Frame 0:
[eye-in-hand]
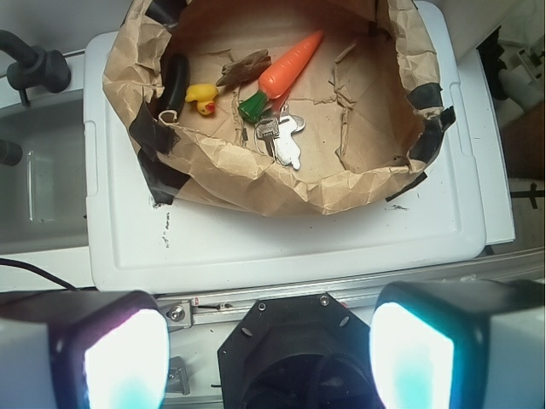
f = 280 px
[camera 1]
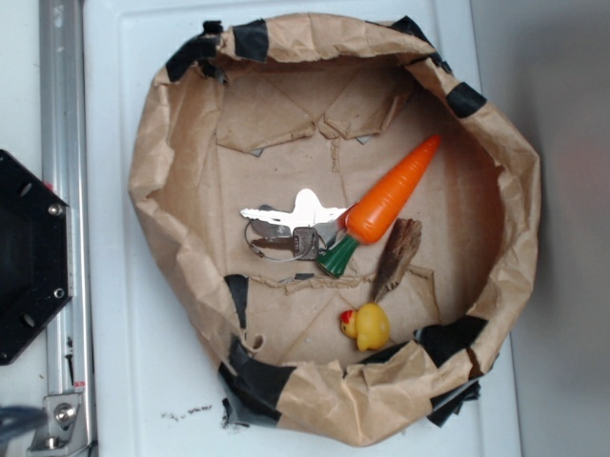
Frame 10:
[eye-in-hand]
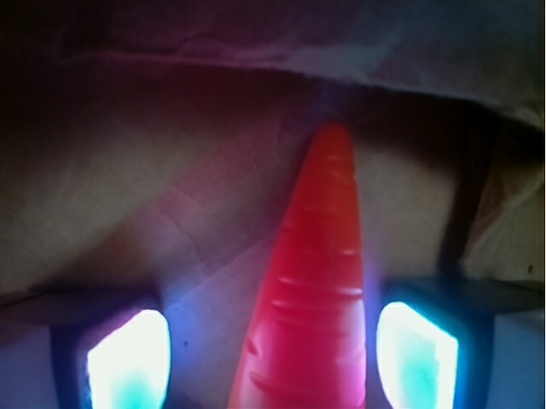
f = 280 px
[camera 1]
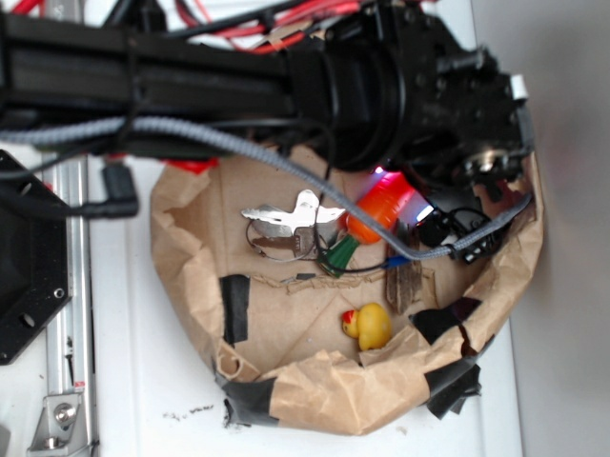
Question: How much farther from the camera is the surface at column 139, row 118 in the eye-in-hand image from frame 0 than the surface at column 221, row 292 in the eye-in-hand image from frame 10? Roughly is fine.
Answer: 114 mm

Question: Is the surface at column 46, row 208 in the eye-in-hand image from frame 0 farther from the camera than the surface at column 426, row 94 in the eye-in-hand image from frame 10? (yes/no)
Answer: yes

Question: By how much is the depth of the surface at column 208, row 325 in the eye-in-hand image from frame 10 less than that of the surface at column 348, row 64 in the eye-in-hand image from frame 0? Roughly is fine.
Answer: 234 mm

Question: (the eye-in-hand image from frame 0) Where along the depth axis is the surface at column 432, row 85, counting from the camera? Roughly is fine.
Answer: 191 mm

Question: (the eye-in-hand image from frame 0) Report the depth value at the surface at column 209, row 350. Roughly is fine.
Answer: 282 mm

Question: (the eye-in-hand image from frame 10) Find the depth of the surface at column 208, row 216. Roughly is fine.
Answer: 63 mm

